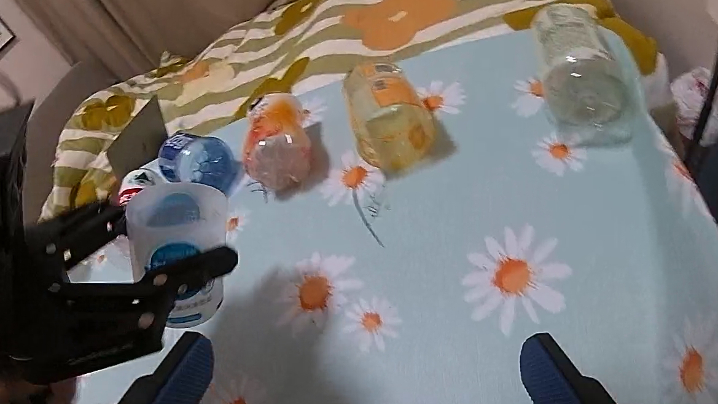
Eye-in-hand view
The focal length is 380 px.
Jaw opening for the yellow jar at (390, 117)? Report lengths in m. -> 0.057 meters
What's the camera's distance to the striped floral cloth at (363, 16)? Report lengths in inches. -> 33.2 inches
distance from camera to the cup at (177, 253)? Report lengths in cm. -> 18.8 centimeters
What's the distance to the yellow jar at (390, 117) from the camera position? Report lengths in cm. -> 25.1 centimeters
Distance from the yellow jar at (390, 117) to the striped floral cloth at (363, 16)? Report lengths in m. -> 0.754 meters
